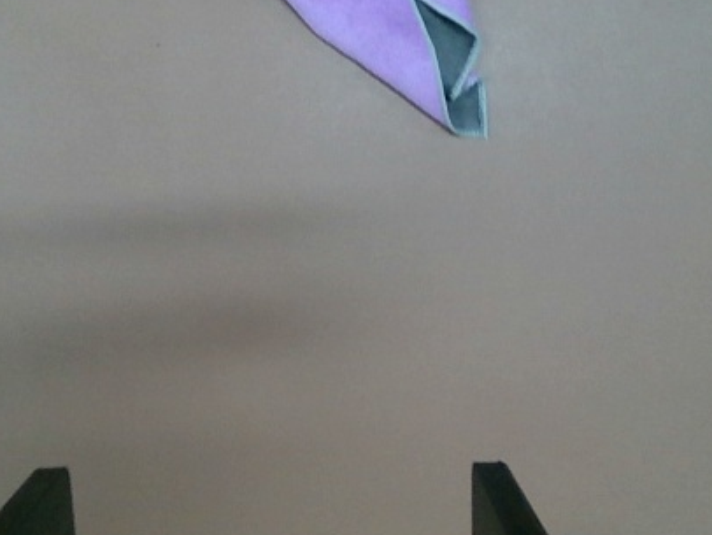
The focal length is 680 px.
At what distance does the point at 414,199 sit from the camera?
592 mm

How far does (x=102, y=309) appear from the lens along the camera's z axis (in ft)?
1.98

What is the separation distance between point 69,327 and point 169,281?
103 millimetres

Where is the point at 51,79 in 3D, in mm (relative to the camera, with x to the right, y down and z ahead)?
(-263, -162, 562)

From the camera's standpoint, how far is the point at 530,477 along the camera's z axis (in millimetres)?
645

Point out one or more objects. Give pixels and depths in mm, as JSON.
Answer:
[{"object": "towel", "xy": [379, 4], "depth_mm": 551}]

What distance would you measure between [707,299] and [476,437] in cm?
23.9

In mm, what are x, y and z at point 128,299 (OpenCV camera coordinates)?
(-204, 28, 602)

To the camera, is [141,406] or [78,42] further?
[141,406]

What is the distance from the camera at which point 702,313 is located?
2.026 feet

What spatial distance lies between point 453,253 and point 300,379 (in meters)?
0.18

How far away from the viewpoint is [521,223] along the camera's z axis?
59.8 cm

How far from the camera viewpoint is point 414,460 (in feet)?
2.10

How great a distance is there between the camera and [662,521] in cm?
65.7

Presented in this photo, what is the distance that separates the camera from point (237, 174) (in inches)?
22.97

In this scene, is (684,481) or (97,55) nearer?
(97,55)

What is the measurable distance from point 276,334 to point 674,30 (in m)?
0.43

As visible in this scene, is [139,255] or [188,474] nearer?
[139,255]
